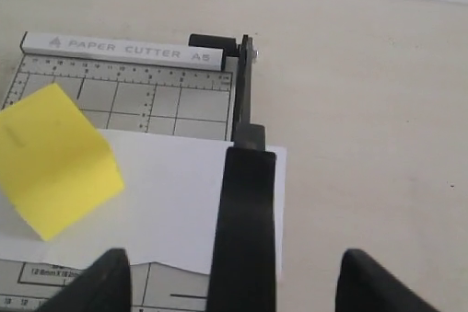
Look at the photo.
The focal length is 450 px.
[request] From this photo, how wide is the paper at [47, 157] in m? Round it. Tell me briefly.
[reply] Approximately 0.06 m.
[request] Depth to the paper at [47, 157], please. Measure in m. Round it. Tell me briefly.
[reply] Estimated at 0.26 m.
